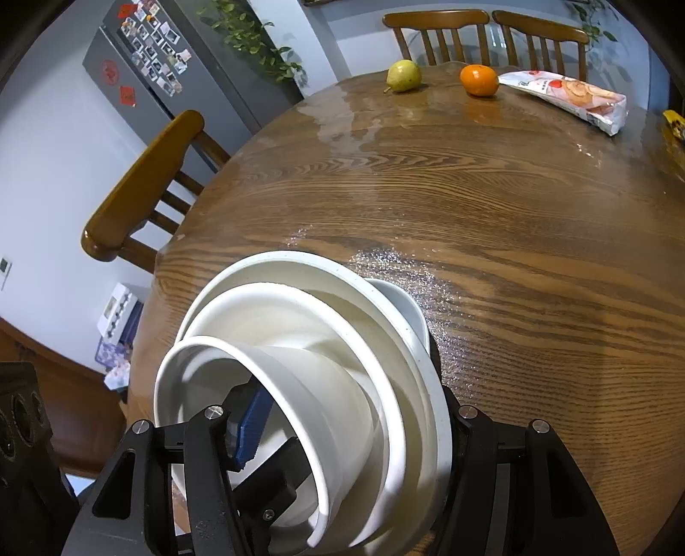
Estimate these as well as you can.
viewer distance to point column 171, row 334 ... 24.2 cm.
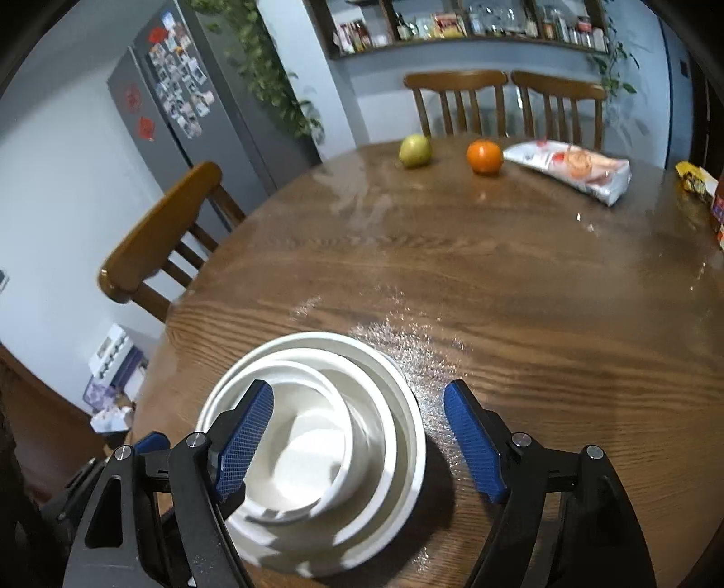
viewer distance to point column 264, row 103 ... 94.8 cm.
